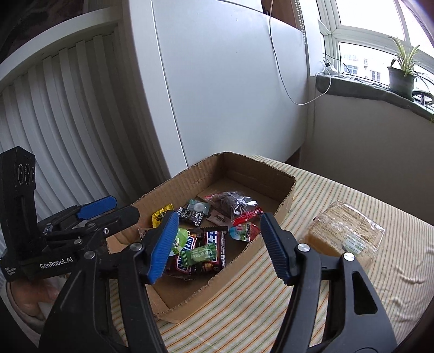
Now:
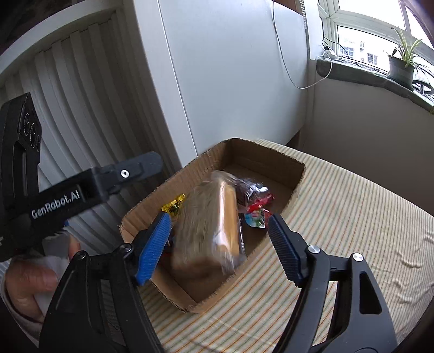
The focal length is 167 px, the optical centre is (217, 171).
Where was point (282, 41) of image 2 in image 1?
[279, 57]
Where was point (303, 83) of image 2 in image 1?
[302, 99]
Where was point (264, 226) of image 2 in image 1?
[248, 239]
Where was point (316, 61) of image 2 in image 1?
[315, 77]
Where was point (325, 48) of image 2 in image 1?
[326, 64]
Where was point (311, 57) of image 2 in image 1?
[311, 74]
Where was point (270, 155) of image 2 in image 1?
[260, 168]
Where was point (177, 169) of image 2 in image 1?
[167, 179]
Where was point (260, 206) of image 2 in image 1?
[247, 220]
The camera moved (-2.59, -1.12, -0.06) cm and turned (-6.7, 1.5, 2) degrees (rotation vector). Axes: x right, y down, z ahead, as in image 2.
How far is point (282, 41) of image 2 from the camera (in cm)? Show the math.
Same point in image 1: (279, 57)
Lens distortion: too large to triangulate
Depth by eye ≈ 34.2 cm
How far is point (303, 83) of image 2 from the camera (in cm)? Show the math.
Same point in image 1: (302, 99)
Lens distortion: too large to triangulate
Depth by eye ≈ 52.9 cm
